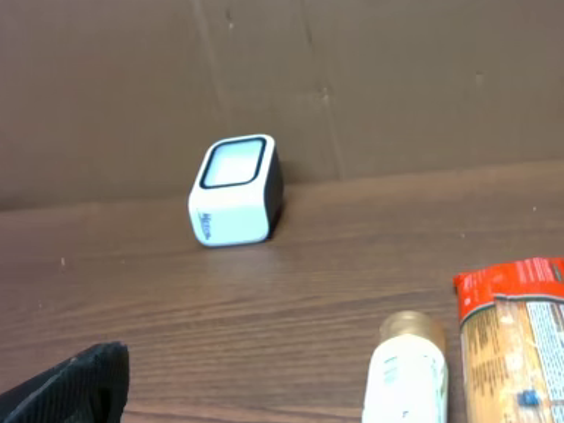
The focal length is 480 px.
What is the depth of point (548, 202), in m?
0.50
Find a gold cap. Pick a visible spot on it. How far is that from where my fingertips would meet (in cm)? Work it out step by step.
Where the fingertips would meet: at (353, 371), depth ≈ 9.5 cm
Gold cap: at (409, 322), depth ≈ 30.4 cm
Forward = object depth − fingertip depth = 30.4 − 9.5 = 20.9 cm
Right of the fingertips ≈ 3.5 cm
Down from the fingertips ≈ 4.6 cm
Total distance = √(forward² + right² + down²) = √(20.9² + 3.5² + 4.6²) = 21.7 cm
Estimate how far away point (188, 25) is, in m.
0.61
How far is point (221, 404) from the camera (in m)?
0.33
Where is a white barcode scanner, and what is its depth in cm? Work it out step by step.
Location: (236, 193)
Edge pixels: (190, 196), (283, 185)
Apparent span = √((283 − 190)² + (196 − 185)²) = 94 px
Physical span ≈ 11.0 cm
Depth = focal length × physical span ÷ apparent span = 480 × 11.0 ÷ 94 = 56.2 cm
